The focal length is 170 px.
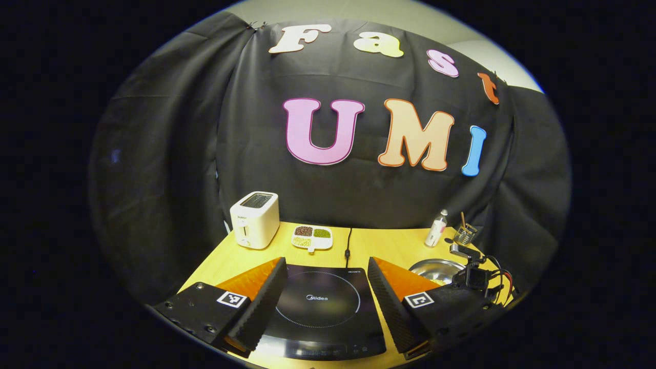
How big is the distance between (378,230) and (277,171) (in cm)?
52.6

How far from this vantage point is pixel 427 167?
1.905ft

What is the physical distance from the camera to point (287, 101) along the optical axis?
0.548m

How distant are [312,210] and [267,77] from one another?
699 millimetres

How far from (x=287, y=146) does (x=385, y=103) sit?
0.419m

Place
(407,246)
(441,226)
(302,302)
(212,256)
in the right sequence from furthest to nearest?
(407,246) > (441,226) > (212,256) > (302,302)

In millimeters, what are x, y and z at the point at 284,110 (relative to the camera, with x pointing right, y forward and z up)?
(-175, 565, 343)

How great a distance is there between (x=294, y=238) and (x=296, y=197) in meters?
0.196

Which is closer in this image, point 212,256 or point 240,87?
point 212,256

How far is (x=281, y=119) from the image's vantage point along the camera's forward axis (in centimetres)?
57.6

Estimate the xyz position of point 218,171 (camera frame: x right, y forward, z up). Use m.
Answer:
(-0.513, 0.638, 0.086)

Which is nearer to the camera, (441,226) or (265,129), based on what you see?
(441,226)

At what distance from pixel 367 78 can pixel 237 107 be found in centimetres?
56.2

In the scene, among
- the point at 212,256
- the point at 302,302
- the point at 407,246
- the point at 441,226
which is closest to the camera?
the point at 302,302

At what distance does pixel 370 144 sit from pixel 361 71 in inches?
13.75

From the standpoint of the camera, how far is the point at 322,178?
640 millimetres

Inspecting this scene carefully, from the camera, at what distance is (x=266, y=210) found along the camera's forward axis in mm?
503

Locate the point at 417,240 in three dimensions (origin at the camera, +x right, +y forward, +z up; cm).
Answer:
(39.3, 61.1, -26.4)

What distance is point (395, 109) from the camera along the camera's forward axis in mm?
499

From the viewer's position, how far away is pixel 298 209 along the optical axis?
0.689 m

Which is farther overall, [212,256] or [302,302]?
[212,256]

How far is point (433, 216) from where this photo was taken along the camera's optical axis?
683 millimetres

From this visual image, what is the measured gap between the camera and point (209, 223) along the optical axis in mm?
646
